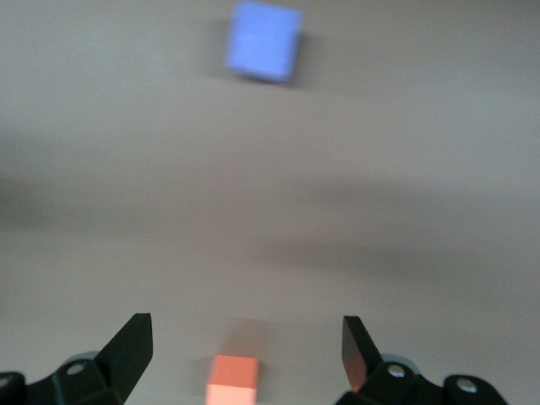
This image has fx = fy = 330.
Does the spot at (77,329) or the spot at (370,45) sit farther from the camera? the spot at (77,329)
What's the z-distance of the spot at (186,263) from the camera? about 17.6 inches
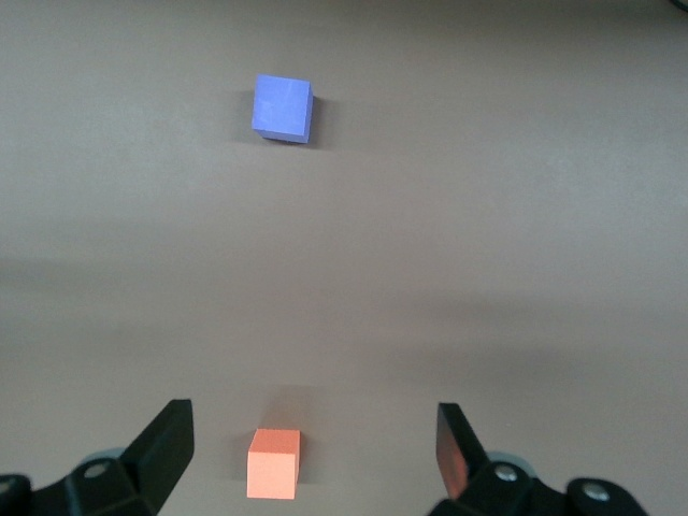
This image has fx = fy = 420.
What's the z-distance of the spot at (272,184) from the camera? about 21.0 inches
